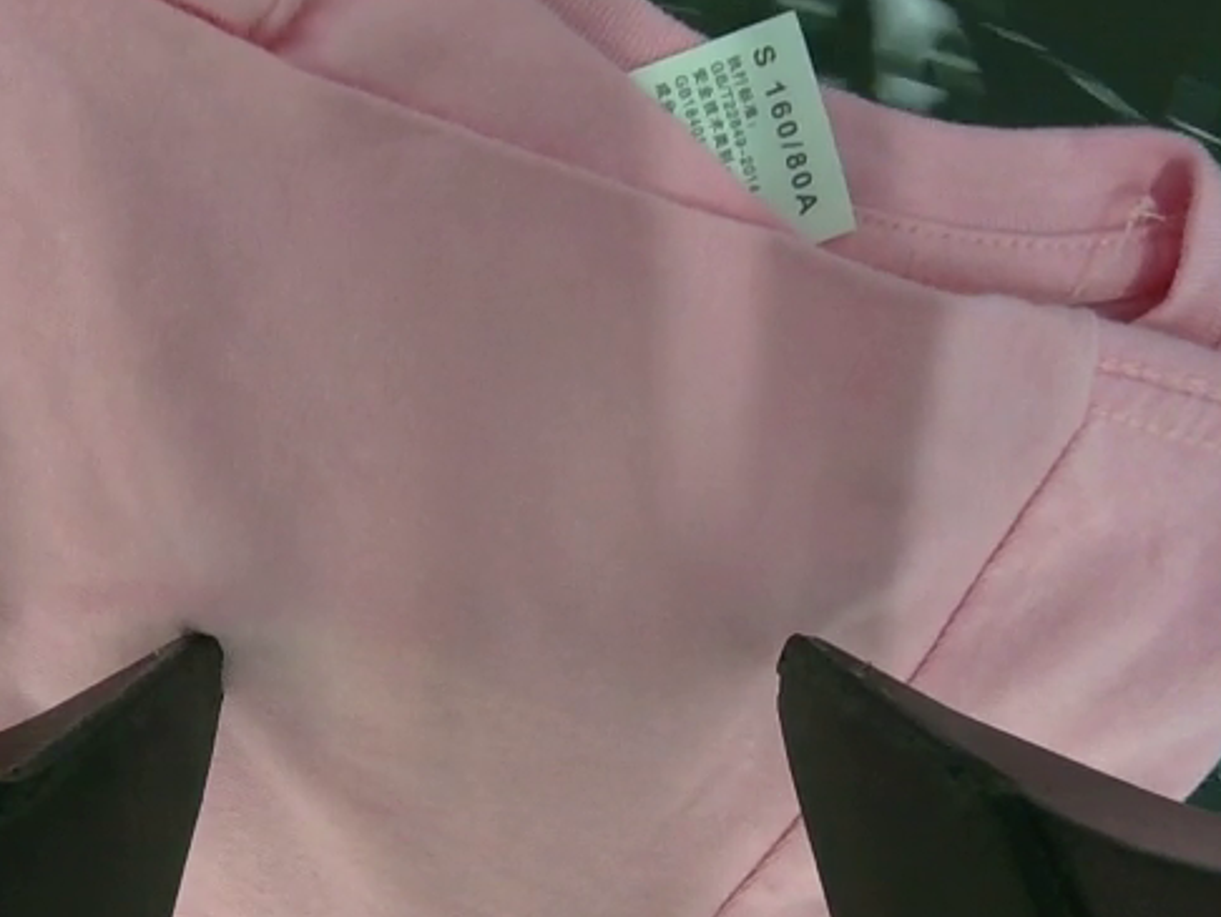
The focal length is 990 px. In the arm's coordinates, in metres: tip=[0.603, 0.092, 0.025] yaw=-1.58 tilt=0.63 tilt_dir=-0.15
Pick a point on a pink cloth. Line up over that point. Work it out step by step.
Pink cloth: pixel (257, 282)
Going straight down, the gripper lands at: (491, 649)
Error right in the picture ≈ -0.033 m
Error up in the picture ≈ 0.056 m
Picture right, in the arm's axes = (cos(yaw), sin(yaw)) = (cos(-1.58), sin(-1.58)) = (-0.009, -1.000)
Picture up, in the arm's axes = (-sin(yaw), cos(yaw)) = (1.000, -0.009)
Move = error right × picture right + error up × picture up = -0.033 × (-0.009, -1.000) + 0.056 × (1.000, -0.009) = (0.056, 0.032) m
Goal = tip + move = (0.603, 0.092) + (0.056, 0.032) = (0.659, 0.124) m
Length of the move = √(0.056² + 0.032²) = 0.064 m
Lined up before moving (within 0.02 m)? 0.064 ≥ 0.02, so no
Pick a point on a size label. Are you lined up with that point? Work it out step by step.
Size label: pixel (742, 91)
Going straight down, the gripper lands at: (491, 649)
Error right in the picture ≈ 0.036 m
Error up in the picture ≈ 0.081 m
Picture right, in the arm's axes = (cos(yaw), sin(yaw)) = (cos(-1.58), sin(-1.58)) = (-0.009, -1.000)
Picture up, in the arm's axes = (-sin(yaw), cos(yaw)) = (1.000, -0.009)
Move = error right × picture right + error up × picture up = 0.036 × (-0.009, -1.000) + 0.081 × (1.000, -0.009) = (0.081, -0.037) m
Goal = tip + move = (0.603, 0.092) + (0.081, -0.037) = (0.684, 0.055) m
Length of the move = √(0.081² + (-0.037)²) = 0.089 m
Lined up (within 0.02 m)? 0.089 ≥ 0.02, so no
